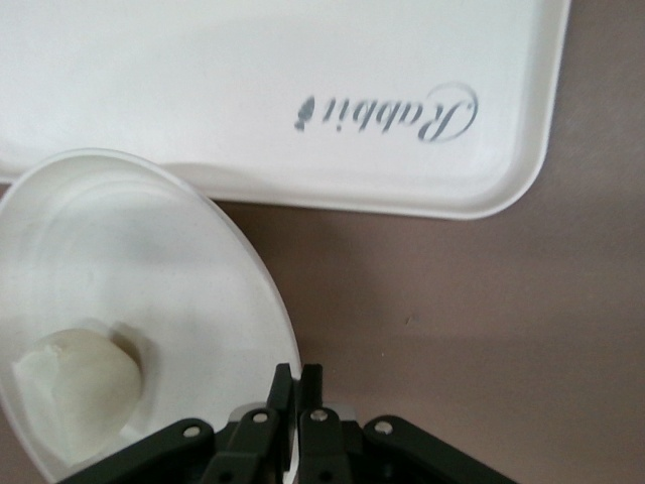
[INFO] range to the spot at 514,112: 18.3 cm.
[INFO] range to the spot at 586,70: 17.9 cm.
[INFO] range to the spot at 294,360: 16.5 cm.
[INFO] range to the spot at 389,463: 10.2 cm.
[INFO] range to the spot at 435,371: 20.9 cm.
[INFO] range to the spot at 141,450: 10.1 cm.
